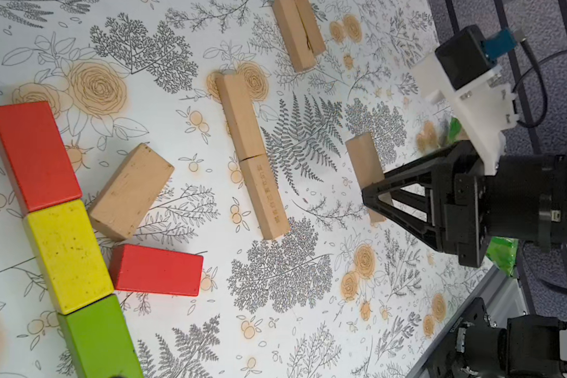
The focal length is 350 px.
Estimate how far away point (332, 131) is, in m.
0.434
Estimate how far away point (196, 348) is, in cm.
28.1
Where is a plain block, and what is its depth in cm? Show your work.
Location: (131, 191)
Edge pixels: (102, 233), (159, 156)
Apparent span = √((159 - 102)² + (233 - 156)²) = 96 px
True span ≈ 6.2 cm
Depth = focal length · true span / apparent span = 350 · 6.2 / 96 = 22.6 cm
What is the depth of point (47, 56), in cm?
24.5
